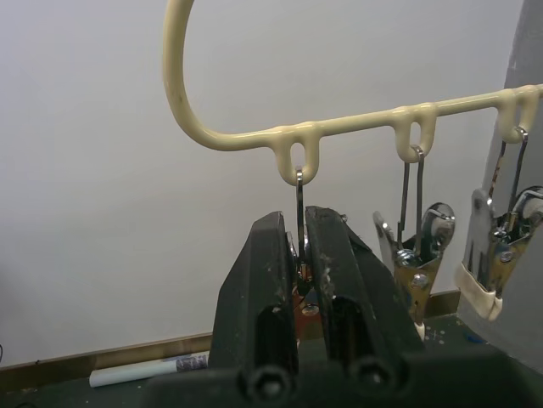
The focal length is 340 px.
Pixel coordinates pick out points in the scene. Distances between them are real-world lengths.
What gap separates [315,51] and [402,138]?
60.2cm

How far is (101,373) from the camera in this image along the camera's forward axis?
3.084 feet

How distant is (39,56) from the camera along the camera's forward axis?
0.618 meters

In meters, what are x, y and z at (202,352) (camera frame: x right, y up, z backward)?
(-0.208, -0.452, -1.008)

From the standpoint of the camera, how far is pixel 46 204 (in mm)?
731

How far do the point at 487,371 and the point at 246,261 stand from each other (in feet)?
0.160

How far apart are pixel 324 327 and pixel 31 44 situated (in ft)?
2.527

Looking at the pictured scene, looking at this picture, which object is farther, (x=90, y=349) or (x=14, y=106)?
(x=90, y=349)

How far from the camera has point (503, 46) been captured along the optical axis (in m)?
0.754

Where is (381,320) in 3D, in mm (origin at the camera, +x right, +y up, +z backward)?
(21, -22, -63)

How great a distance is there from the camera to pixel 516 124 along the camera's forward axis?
0.180 m

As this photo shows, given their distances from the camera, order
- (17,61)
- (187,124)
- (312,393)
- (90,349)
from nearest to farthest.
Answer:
(312,393) → (187,124) → (17,61) → (90,349)

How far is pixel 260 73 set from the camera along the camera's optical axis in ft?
2.270

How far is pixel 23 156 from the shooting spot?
68.6 cm

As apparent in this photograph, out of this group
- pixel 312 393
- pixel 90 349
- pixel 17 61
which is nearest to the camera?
pixel 312 393

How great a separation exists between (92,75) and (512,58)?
907 mm

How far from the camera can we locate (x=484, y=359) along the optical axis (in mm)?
48

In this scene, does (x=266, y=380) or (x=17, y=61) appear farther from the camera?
(x=17, y=61)

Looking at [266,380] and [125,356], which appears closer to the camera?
[266,380]

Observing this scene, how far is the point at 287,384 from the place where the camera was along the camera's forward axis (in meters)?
0.049

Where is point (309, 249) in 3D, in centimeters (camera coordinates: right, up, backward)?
(1.0, -1.2, -8.9)

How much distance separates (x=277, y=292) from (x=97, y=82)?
722 millimetres

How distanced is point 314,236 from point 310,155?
0.185 feet
